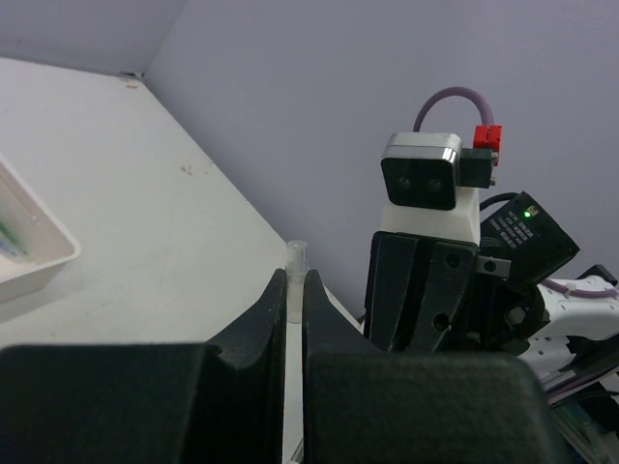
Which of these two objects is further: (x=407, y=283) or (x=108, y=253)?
(x=108, y=253)

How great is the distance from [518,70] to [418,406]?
0.71 metres

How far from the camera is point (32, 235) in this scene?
14.80 inches

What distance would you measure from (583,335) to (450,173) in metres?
0.33

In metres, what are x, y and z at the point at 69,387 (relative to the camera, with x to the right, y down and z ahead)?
(-0.022, 0.013, 0.033)

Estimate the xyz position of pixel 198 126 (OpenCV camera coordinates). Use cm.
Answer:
(-26.0, -24.2, 83.7)

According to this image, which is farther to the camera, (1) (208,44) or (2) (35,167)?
(1) (208,44)

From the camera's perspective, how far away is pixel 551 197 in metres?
0.63

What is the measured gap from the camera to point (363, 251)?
0.77 metres

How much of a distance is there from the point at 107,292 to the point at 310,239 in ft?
1.45

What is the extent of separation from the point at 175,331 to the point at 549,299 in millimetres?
412

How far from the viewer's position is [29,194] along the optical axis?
365 millimetres

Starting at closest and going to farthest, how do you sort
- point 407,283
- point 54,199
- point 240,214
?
point 407,283 < point 54,199 < point 240,214

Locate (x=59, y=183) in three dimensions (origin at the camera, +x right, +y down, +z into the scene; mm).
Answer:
(-328, -66, 478)

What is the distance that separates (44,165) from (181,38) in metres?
0.47

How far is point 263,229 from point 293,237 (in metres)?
0.09

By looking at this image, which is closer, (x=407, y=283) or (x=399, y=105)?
(x=407, y=283)

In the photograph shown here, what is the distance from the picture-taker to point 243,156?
814 millimetres

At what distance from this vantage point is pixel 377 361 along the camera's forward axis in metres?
0.03

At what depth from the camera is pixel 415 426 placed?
0.03m

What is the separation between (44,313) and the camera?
363 mm

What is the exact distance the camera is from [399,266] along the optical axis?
0.21 metres

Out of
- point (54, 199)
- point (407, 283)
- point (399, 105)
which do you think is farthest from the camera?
point (399, 105)
